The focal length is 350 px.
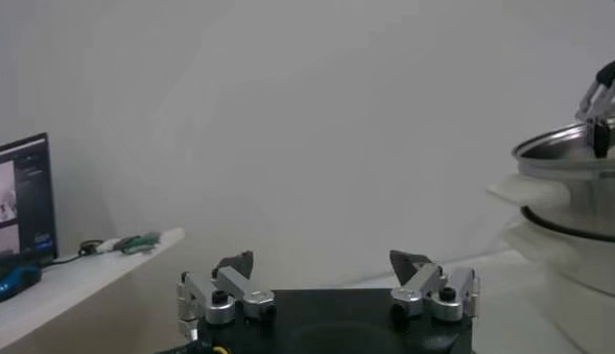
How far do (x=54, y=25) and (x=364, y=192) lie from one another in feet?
2.363

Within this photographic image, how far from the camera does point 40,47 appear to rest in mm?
708

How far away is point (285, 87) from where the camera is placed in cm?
65.7

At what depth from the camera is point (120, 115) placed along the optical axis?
705mm

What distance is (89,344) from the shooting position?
797mm

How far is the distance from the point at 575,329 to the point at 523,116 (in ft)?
1.264

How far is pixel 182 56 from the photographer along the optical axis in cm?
67.5

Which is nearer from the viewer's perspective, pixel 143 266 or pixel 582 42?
pixel 582 42

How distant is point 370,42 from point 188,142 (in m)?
0.401

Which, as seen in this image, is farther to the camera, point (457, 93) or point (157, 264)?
point (157, 264)

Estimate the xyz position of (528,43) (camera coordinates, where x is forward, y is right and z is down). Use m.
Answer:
(0.597, 0.382, -0.230)

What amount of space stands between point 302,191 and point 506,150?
1.256 feet

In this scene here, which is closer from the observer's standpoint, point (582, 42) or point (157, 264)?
point (582, 42)

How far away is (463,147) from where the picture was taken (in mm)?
633

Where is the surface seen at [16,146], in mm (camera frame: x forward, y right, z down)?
(661, -573, -59)

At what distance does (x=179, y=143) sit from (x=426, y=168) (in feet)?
1.605

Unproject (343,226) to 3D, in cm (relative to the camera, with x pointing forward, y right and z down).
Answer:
(68.0, 6.9, 9.6)

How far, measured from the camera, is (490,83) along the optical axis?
0.613m

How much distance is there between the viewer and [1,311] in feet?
1.186

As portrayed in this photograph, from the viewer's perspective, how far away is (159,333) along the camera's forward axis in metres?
0.769

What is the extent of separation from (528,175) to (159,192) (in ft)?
2.130
